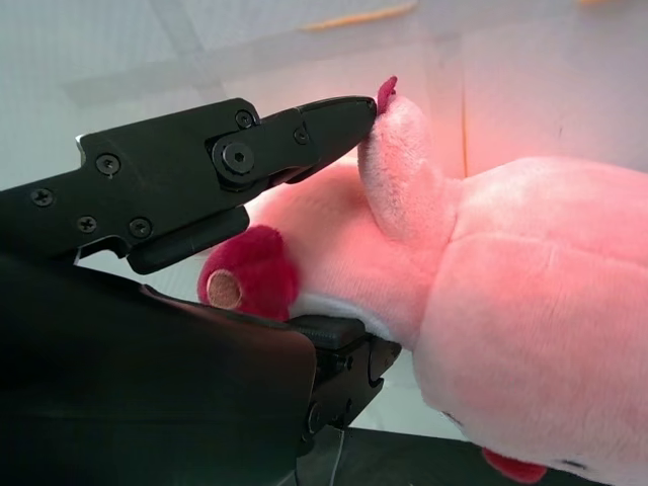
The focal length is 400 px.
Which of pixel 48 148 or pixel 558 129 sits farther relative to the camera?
pixel 48 148

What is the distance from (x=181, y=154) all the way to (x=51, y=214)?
0.024 meters

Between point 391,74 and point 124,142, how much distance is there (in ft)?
0.318

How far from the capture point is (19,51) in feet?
0.515

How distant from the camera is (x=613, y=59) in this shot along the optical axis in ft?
0.394

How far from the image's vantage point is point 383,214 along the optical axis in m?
0.111

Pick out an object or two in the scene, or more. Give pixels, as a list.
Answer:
- doll [527,305]

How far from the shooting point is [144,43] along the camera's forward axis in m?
0.144

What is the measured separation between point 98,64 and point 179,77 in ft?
0.111

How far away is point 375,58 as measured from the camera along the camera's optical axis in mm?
133

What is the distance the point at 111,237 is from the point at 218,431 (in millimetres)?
38

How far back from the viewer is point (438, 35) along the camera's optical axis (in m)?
0.125

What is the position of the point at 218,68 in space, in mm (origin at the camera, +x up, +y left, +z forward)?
(66, 40, 146)

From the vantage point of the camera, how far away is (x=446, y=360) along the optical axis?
4.13 inches

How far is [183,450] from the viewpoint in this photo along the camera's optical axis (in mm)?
63

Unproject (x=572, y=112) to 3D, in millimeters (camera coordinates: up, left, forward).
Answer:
(45, -83, 134)

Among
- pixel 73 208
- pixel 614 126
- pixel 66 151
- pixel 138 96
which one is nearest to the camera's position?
pixel 73 208

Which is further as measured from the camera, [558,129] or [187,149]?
[558,129]
